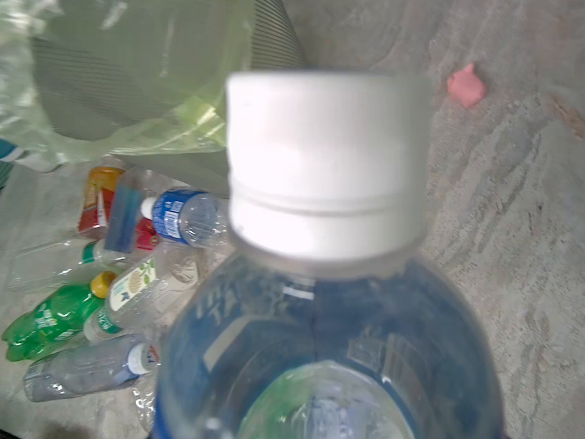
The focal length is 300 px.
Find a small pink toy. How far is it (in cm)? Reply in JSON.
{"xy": [466, 89], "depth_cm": 33.2}
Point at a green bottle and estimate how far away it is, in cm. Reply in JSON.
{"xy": [37, 332], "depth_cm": 39.0}
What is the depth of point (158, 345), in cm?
38.9
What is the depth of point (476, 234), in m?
0.304
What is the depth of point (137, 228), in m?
0.410
